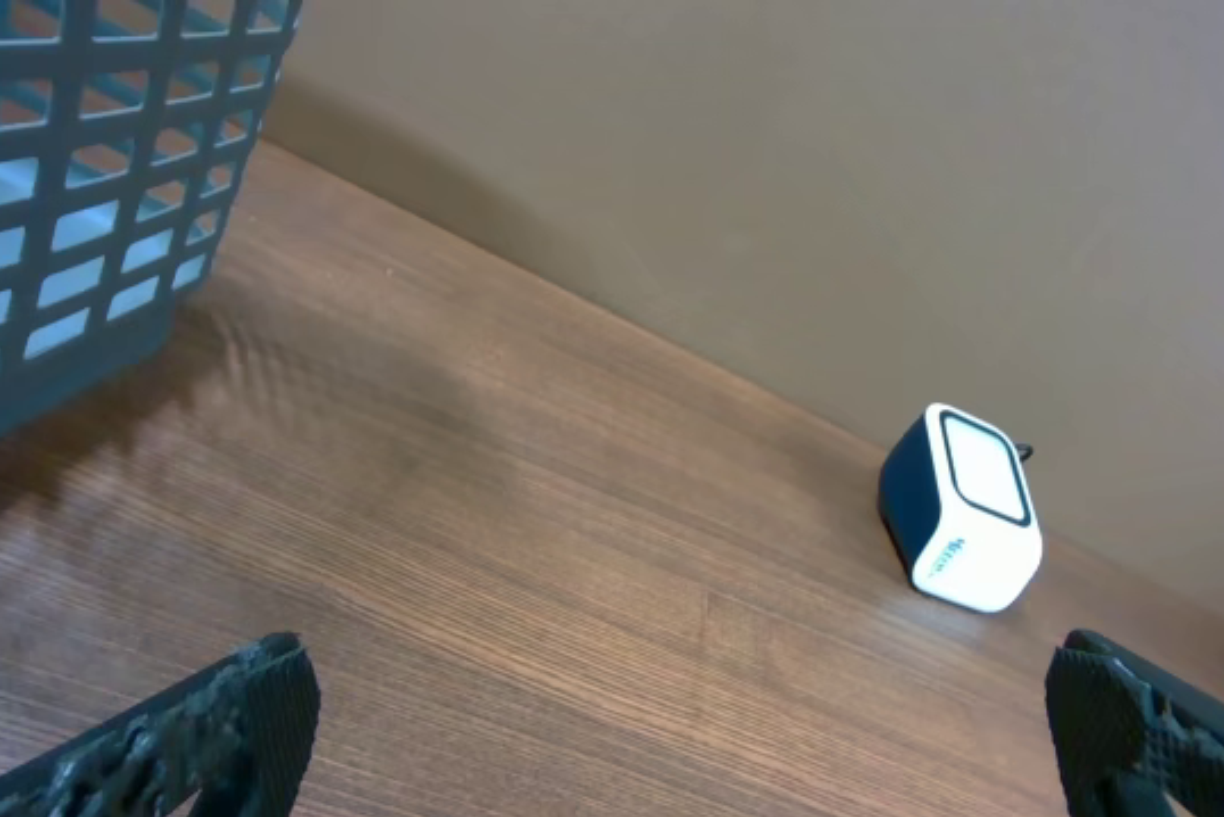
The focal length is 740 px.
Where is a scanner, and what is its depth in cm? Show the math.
Location: (958, 506)
Endpoints: (881, 473), (1041, 549)
Size in pixels = √((1041 - 881)² + (549 - 473)²) = 177 px
True size ≈ 11.9 cm
Depth = focal length · true size / size in pixels = 740 · 11.9 / 177 = 49.8 cm
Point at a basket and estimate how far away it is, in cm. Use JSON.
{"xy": [94, 183], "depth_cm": 22.2}
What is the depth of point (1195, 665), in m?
0.606
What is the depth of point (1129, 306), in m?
0.581
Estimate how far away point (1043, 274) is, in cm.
57.4
